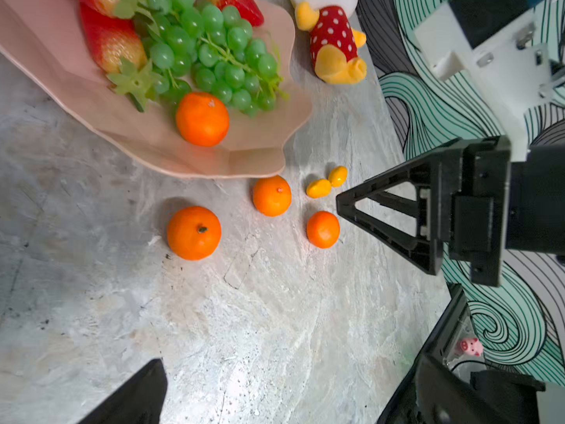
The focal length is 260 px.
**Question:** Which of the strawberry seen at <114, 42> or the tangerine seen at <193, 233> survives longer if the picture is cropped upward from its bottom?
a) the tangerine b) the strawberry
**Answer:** b) the strawberry

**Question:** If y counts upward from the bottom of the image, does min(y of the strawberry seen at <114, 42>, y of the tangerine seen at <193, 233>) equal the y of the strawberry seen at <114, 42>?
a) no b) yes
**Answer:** a) no

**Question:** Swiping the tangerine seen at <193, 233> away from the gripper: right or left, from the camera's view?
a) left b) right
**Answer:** a) left

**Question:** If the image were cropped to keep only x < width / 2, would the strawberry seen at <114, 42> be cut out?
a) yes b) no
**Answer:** b) no

